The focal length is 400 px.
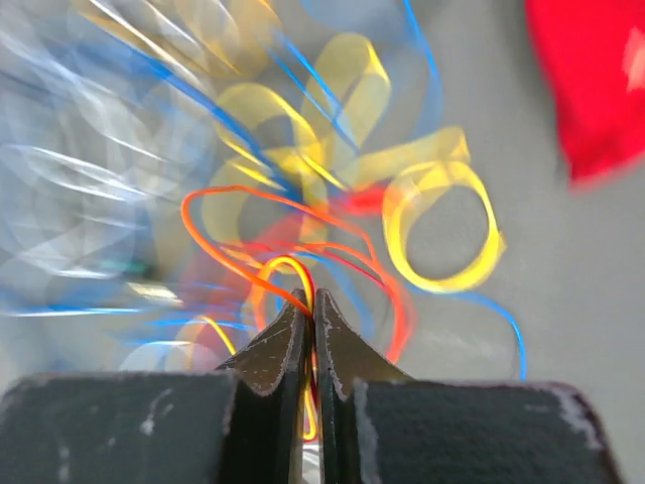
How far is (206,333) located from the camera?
28.1cm

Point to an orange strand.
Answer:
(262, 197)

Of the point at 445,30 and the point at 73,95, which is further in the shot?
the point at 73,95

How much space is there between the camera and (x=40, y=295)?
303 mm

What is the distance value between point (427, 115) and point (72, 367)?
32.0 centimetres

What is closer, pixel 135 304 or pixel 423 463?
pixel 423 463

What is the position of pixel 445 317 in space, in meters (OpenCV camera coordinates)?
(0.080, 0.047, 0.257)

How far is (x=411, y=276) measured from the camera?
0.848 feet

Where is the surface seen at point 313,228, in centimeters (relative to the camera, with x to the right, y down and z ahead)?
(-0.6, -1.1, 26.3)

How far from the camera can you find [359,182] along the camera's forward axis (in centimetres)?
25.9

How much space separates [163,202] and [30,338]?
0.529ft

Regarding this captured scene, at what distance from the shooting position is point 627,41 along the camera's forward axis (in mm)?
206

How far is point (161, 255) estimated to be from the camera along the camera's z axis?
0.925 feet

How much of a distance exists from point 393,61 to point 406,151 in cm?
5.9

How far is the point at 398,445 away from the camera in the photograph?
1.20 inches

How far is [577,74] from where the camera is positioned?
20.7 cm

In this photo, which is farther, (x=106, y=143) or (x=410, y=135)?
(x=106, y=143)

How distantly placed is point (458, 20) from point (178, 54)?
0.606 ft
